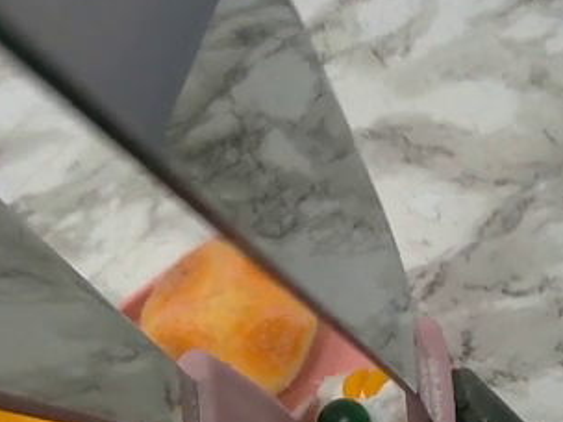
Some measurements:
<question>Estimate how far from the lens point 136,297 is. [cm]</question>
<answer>roughly 30 centimeters</answer>
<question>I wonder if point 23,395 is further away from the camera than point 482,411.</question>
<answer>no</answer>
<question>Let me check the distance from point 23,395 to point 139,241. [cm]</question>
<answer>roughly 26 centimeters</answer>
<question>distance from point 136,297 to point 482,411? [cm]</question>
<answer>roughly 21 centimeters</answer>
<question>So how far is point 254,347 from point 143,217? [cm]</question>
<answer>roughly 11 centimeters</answer>
